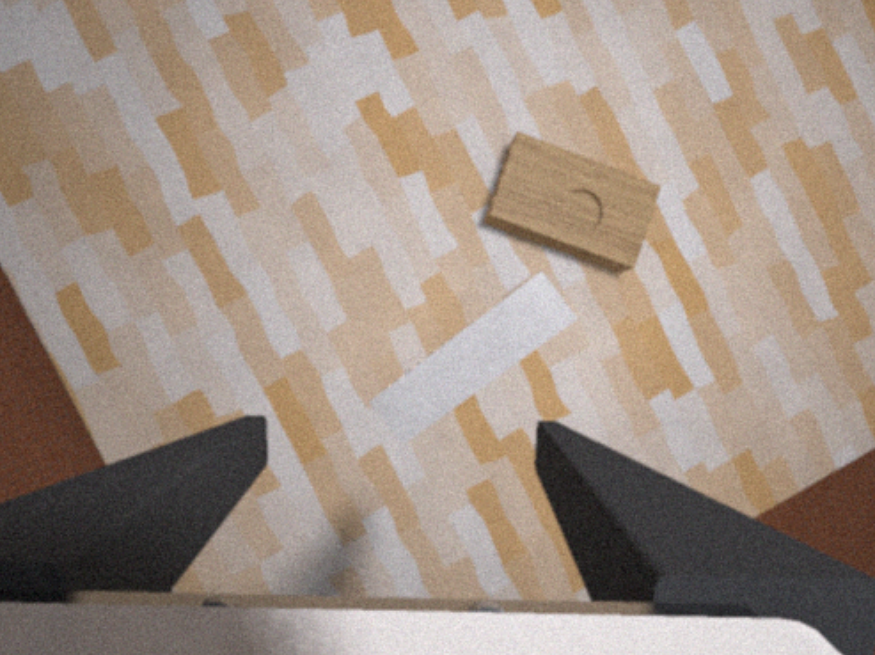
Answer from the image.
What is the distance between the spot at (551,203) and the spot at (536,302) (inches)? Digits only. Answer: 3.1
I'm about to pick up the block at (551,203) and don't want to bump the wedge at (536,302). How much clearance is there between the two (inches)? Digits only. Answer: 1.2
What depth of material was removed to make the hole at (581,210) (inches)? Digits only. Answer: 0.2
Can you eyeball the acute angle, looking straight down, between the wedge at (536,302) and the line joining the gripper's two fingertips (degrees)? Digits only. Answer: 39
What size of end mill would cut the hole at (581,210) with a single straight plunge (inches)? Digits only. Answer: 1.3
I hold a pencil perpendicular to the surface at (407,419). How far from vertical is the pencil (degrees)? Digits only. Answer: 15
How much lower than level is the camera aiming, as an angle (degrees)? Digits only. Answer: 85
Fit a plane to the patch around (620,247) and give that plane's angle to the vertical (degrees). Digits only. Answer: 90
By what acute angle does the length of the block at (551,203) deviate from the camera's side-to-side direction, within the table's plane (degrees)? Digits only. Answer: 19
